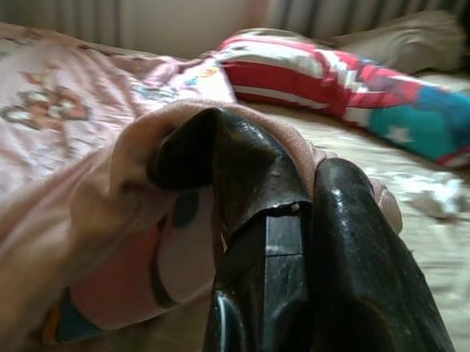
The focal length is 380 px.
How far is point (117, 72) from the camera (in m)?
1.110
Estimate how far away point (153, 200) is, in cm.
11.3
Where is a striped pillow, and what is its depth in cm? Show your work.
Location: (358, 90)
Opposite edges: (347, 123), (367, 59)
Size in pixels = sqrt((367 - 347)^2 + (123 - 59)^2) = 67 px
True size: about 21.2 cm
Depth = focal length * true size / size in pixels = 380 * 21.2 / 67 = 120.2 cm
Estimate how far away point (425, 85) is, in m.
1.055
